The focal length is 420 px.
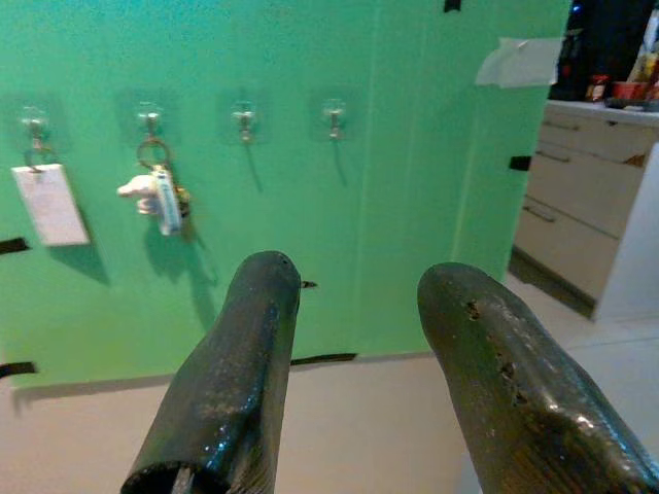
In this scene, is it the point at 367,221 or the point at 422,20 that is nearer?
the point at 422,20

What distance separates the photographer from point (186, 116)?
36.9cm

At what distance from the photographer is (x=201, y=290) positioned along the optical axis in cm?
43.9

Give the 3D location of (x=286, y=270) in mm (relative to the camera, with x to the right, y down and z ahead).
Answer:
(-9, 6, 95)

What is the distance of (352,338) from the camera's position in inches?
19.83

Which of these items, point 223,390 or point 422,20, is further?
point 422,20

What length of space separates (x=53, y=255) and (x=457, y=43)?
1.404 ft

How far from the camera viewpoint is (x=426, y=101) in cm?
40.1

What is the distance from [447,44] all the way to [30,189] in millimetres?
393

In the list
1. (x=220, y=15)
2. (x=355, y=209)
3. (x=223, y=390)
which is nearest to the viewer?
(x=223, y=390)

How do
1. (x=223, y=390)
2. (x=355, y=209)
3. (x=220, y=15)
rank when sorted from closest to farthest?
(x=223, y=390), (x=220, y=15), (x=355, y=209)

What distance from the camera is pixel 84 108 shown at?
35.4cm

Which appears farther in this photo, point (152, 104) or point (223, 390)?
point (152, 104)

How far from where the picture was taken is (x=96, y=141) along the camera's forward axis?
1.196 feet

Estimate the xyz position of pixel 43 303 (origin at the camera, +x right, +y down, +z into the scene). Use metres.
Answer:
(-0.283, 0.062, 0.417)

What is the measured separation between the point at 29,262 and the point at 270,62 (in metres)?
0.294

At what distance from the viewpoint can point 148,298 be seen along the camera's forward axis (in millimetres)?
433

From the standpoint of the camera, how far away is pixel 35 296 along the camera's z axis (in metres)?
0.413

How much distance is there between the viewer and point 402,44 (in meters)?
0.377

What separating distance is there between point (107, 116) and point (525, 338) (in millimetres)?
385

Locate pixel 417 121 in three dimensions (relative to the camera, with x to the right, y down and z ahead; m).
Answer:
(0.087, -0.116, 0.407)

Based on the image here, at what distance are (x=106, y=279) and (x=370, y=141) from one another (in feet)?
0.965

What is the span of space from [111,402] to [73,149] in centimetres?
29.5
